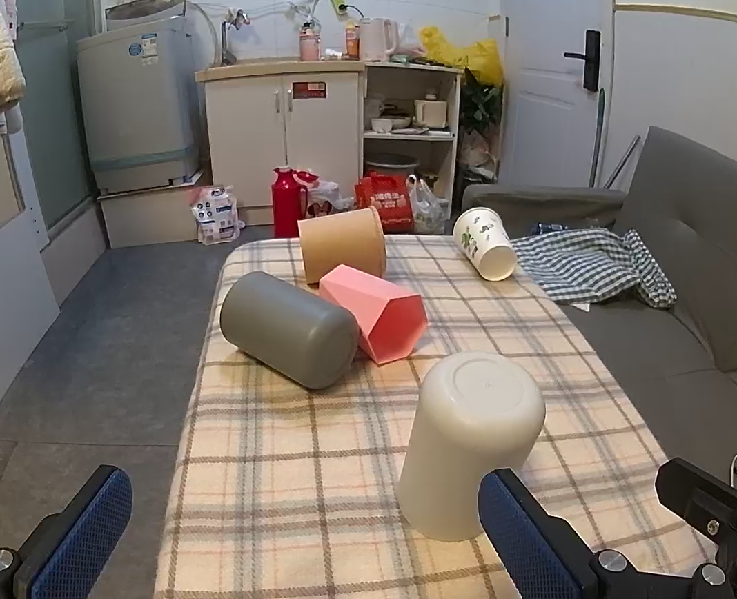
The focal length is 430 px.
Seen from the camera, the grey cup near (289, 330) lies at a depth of 12 inches.
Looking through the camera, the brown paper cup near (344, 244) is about 18 inches away.
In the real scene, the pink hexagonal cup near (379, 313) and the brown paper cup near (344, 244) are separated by 5 inches, point to point.
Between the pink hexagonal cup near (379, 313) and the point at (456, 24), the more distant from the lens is the point at (456, 24).
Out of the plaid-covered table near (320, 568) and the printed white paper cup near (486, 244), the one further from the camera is the printed white paper cup.
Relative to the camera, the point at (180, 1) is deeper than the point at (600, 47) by 15 inches.
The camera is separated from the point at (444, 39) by 77 inches.
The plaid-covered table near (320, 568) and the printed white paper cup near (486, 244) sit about 16 inches from each other.
